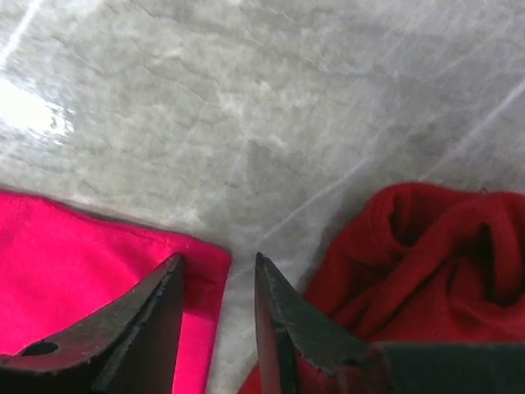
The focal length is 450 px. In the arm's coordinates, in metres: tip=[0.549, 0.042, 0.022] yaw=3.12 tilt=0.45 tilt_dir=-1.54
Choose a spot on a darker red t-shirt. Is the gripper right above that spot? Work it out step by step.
Darker red t-shirt: at (455, 248)
Going straight down, the gripper lands at: (218, 264)
Offset right in the picture ≈ 0.064 m
Offset up in the picture ≈ 0.021 m
Picture right, in the arm's axes = (cos(yaw), sin(yaw)) = (cos(3.12), sin(3.12)) = (-1.000, 0.022)
Picture up, in the arm's axes = (-sin(yaw), cos(yaw)) = (-0.022, -1.000)
Move = offset right * picture right + offset up * picture up = 0.064 * (-1.000, 0.022) + 0.021 * (-0.022, -1.000) = (-0.064, -0.020) m
New position = tip + move = (0.549, 0.042) + (-0.064, -0.020) = (0.485, 0.022) m
Length of the move = sqrt((-0.064)^2 + (-0.020)^2) = 0.067 m
Lined up (within 0.02 m)? 0.067 >= 0.02, so no
